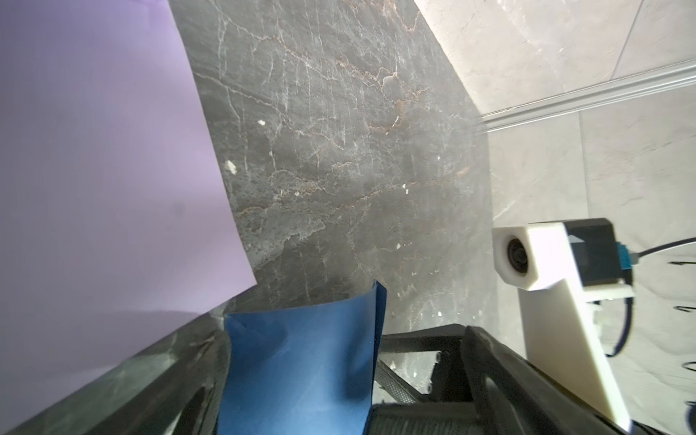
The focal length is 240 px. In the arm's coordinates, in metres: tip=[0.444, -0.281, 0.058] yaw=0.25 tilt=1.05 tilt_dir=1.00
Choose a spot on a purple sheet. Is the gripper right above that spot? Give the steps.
Purple sheet: at (121, 251)
Spot straight below the gripper: (284, 327)
Offset right in the image ≈ -0.062 m
Offset up in the image ≈ 0.035 m
Image right, in the arm's axes = (cos(yaw), sin(yaw)) = (cos(0.25), sin(0.25)) = (0.969, 0.247)
Image up, in the arm's axes = (-sin(yaw), cos(yaw)) = (-0.247, 0.969)
Move = offset right × image right + offset up × image up = -0.062 × (0.969, 0.247) + 0.035 × (-0.247, 0.969) = (-0.069, 0.019) m
New position = tip + move = (0.444, -0.281) + (-0.069, 0.019) = (0.375, -0.262) m
Length of the move = √((-0.069)² + 0.019²) = 0.072 m
Lined up (within 0.02 m)? 0.072 ≥ 0.02, so no
